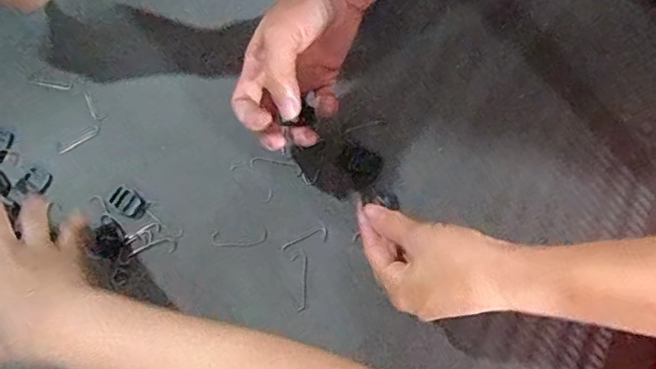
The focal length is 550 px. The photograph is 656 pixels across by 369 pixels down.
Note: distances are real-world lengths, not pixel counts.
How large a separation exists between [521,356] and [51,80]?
455 mm

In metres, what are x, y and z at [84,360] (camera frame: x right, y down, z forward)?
(-0.136, 0.098, 0.307)

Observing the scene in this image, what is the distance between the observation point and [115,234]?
451mm

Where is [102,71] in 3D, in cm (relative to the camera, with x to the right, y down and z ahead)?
(-20.0, -10.0, 48.7)

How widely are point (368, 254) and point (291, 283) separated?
0.290 ft

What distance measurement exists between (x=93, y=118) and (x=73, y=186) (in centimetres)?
6.2

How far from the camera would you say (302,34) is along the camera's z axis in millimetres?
362

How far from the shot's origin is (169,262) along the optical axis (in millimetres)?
447

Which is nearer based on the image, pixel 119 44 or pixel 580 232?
pixel 580 232

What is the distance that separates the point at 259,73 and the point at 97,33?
0.625ft

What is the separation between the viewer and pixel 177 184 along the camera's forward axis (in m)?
0.465

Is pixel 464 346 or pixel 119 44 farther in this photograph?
pixel 119 44

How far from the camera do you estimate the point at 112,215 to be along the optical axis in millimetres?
455

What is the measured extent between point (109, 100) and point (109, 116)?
0.050ft

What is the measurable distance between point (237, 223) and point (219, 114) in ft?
0.320

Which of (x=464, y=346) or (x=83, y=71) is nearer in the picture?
(x=464, y=346)

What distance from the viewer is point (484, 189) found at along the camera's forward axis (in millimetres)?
471

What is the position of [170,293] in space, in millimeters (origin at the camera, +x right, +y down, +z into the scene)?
(-126, 87, 441)

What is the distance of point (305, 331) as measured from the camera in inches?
17.20

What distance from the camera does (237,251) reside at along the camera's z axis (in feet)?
1.478

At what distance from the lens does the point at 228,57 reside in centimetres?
49.6
